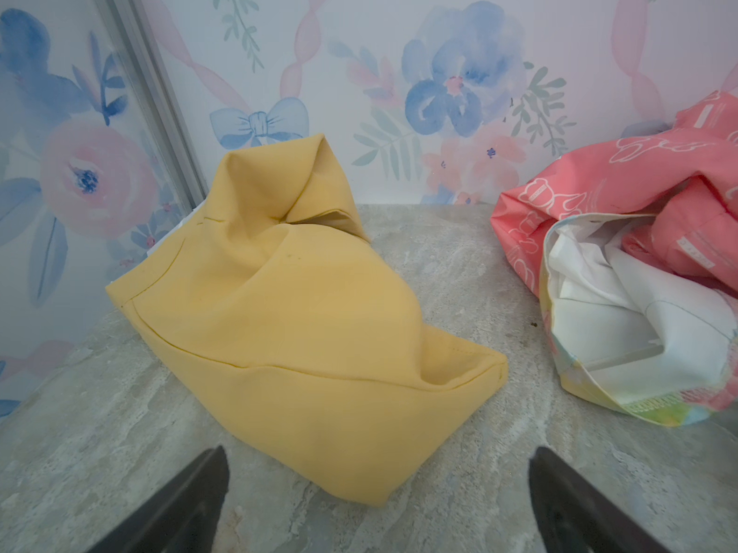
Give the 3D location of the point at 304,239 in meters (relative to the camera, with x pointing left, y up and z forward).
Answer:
(0.046, 0.025, 0.232)

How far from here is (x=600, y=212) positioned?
26.5cm

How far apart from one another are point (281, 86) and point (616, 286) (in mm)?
436

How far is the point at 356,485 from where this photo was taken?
0.547ft

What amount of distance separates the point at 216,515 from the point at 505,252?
32.1 centimetres

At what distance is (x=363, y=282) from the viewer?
0.702 ft

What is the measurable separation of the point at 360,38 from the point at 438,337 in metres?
0.350

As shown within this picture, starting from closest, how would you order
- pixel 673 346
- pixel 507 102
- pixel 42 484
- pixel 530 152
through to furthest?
pixel 673 346
pixel 42 484
pixel 507 102
pixel 530 152

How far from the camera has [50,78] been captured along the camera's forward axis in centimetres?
32.2

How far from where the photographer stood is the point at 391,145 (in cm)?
45.2

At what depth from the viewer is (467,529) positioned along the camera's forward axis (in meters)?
0.169

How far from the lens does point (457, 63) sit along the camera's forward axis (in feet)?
1.284

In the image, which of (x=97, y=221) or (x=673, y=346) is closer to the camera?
(x=673, y=346)

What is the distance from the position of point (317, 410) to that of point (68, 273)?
13.39 inches

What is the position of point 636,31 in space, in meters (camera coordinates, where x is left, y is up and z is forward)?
(-0.308, 0.263, 0.358)

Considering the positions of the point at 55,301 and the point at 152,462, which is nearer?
the point at 152,462

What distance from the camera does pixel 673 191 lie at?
23.0 centimetres

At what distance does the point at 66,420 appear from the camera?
0.232 meters

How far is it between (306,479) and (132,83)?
1.583 ft

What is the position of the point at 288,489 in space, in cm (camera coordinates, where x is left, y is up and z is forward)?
(4.9, -12.1, 18.9)

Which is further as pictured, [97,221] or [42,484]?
[97,221]

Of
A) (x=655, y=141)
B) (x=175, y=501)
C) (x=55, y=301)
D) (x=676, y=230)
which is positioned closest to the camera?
(x=175, y=501)

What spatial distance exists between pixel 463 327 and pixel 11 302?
406 mm
